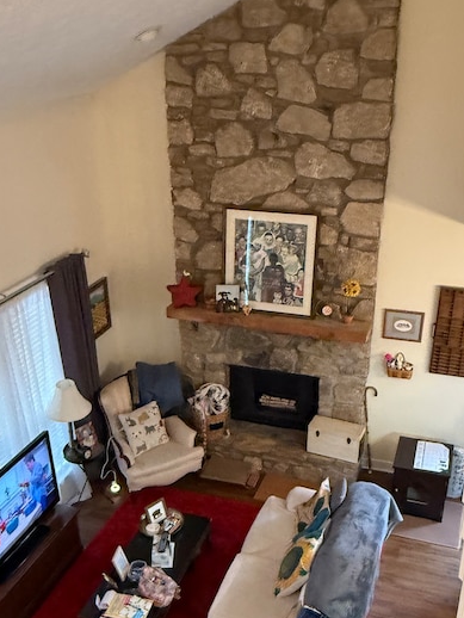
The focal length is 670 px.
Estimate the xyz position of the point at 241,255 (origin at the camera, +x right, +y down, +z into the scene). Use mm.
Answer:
(74, -392, 5074)

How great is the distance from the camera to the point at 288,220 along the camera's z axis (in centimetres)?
488

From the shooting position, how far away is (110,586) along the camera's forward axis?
3.84m

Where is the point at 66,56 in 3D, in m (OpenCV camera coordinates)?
(-0.79, -1.20, 3.35)

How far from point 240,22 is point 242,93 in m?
0.44

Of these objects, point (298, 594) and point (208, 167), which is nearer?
point (298, 594)

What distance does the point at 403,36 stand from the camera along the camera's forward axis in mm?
4324

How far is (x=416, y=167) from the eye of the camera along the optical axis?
15.0ft

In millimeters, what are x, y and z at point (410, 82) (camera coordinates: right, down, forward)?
(1154, -1444, 4404)

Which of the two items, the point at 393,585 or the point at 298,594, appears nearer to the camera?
the point at 298,594

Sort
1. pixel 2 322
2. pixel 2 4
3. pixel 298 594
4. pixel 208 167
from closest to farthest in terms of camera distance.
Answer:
pixel 2 4 → pixel 298 594 → pixel 2 322 → pixel 208 167

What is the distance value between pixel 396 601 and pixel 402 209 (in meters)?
2.63

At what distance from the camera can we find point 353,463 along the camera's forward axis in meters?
5.15

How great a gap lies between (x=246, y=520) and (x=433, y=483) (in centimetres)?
141

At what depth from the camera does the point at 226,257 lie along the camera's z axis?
5.12m

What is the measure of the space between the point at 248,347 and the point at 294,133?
66.0 inches

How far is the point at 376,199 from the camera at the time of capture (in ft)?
15.3

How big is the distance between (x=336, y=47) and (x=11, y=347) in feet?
9.28

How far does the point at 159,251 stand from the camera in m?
5.43

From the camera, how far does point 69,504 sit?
5.02m

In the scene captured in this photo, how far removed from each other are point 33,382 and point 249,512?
1854 mm

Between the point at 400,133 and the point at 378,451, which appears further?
the point at 378,451

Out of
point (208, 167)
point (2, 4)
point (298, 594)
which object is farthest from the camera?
point (208, 167)
